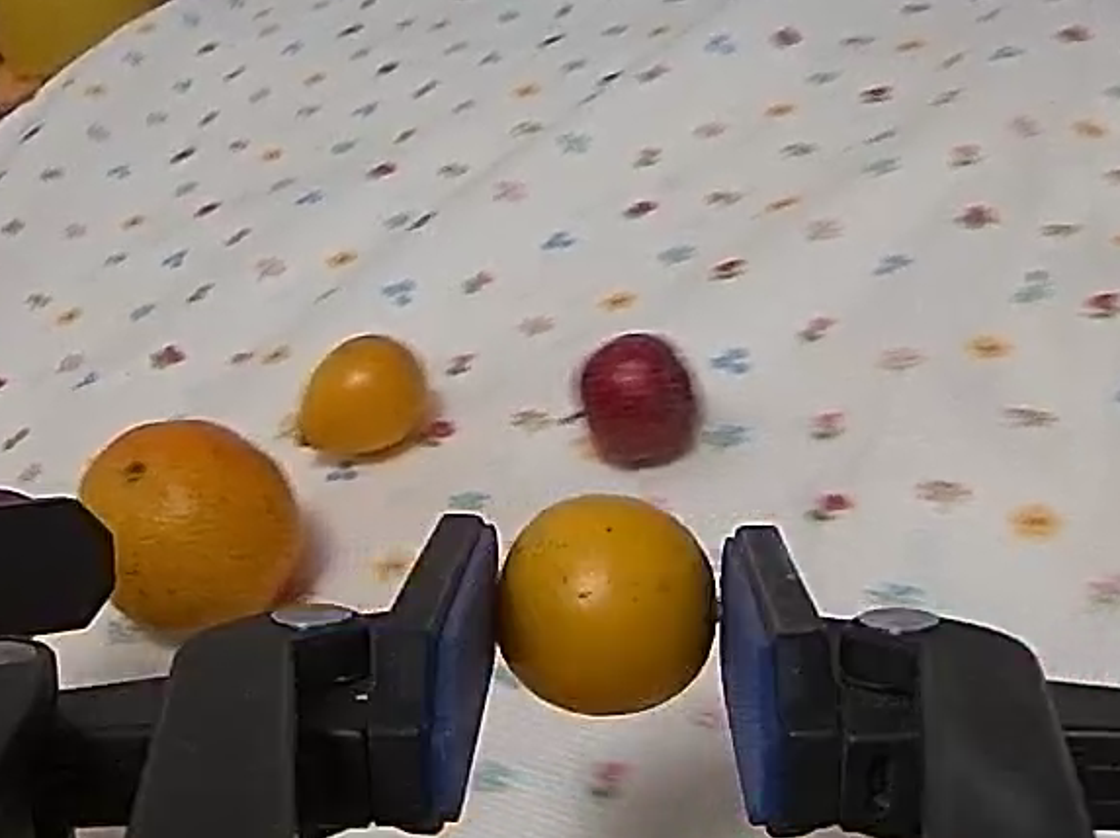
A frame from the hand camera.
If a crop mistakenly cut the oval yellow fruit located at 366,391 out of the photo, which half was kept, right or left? right
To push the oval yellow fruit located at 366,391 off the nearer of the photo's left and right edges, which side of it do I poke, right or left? right
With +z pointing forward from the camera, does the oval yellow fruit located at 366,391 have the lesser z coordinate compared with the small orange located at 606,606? no
